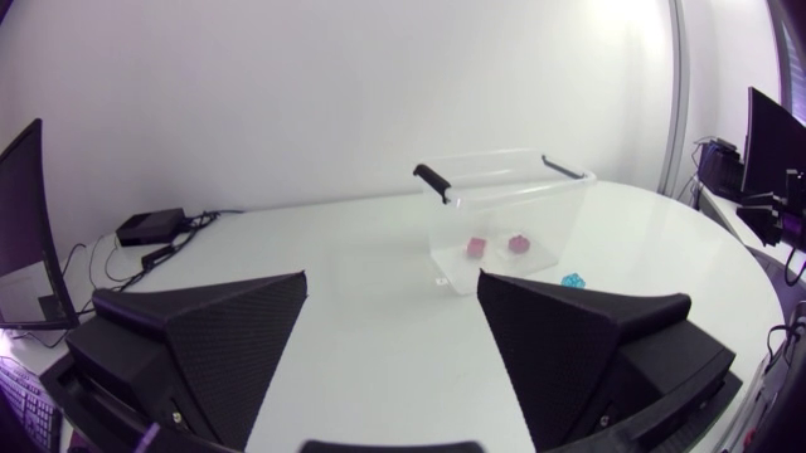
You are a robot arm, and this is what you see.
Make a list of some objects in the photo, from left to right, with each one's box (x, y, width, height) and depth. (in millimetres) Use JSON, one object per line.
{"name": "clear plastic bin", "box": [414, 150, 182, 144], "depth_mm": 368}
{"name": "pink cube", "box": [466, 237, 20, 22], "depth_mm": 379}
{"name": "pink round object", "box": [509, 235, 21, 19], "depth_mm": 409}
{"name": "blue small object", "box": [560, 273, 26, 15], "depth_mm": 396}

